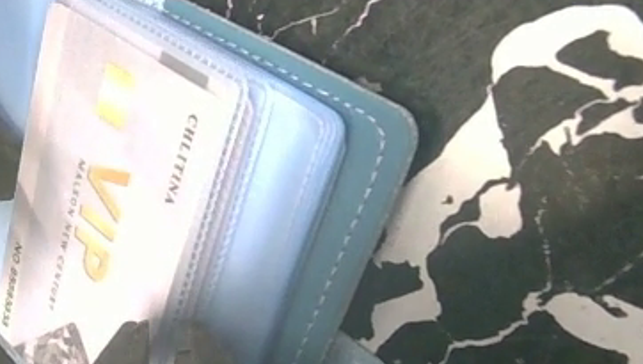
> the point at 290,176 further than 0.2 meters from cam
No
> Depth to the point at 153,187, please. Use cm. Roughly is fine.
~14 centimeters
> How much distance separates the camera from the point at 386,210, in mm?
~127 millimeters
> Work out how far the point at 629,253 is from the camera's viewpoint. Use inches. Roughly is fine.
~4 inches
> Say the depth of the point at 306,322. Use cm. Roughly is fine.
~14 centimeters
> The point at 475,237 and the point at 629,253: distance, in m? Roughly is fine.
~0.02 meters
